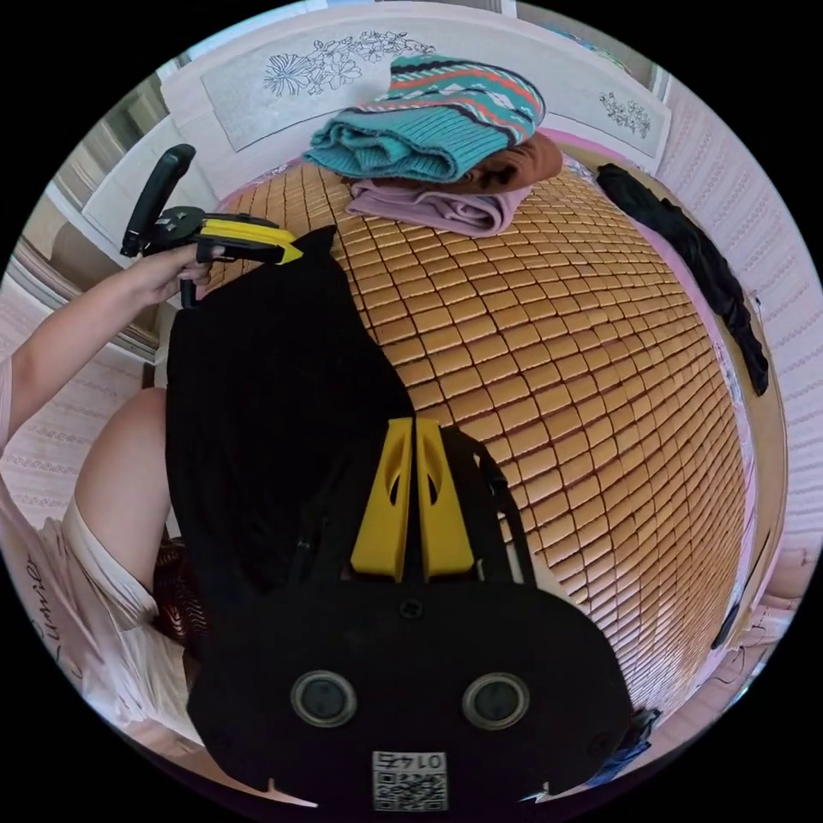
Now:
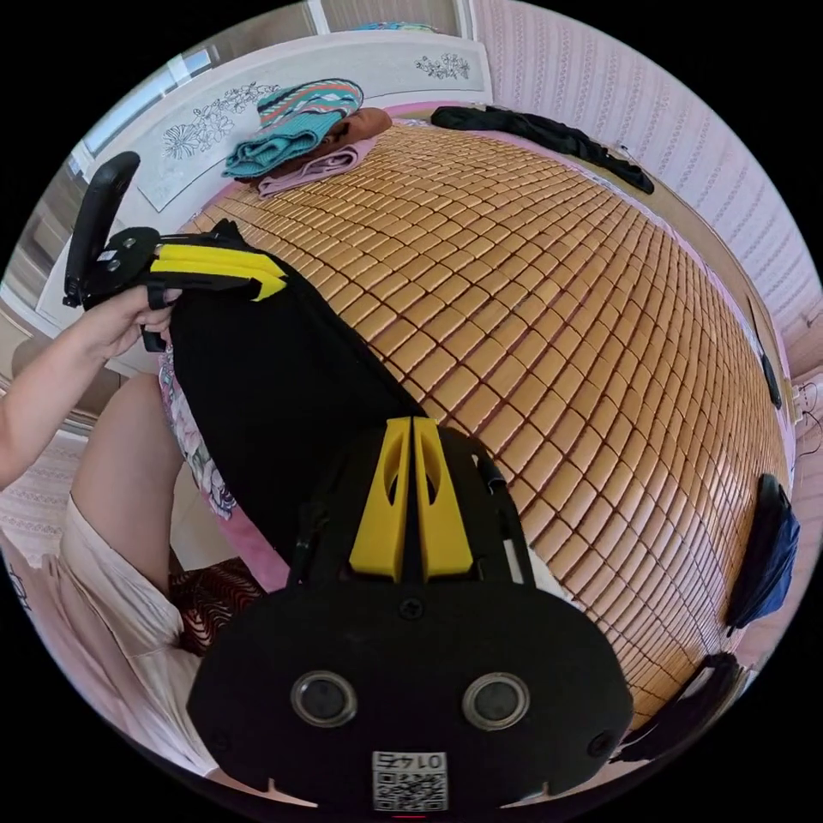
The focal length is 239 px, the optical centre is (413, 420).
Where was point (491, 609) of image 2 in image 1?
on the gripper
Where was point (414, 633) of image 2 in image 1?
on the gripper
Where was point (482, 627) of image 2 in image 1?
on the gripper
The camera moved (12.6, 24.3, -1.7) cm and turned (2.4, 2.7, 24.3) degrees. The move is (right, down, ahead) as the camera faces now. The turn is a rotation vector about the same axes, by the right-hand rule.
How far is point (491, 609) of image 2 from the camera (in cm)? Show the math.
Same point in image 1: it moves with the camera, so can't triangulate
Depth ~ 4.2 cm
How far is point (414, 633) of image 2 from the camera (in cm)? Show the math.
Same point in image 1: it moves with the camera, so can't triangulate
Depth ~ 3.9 cm
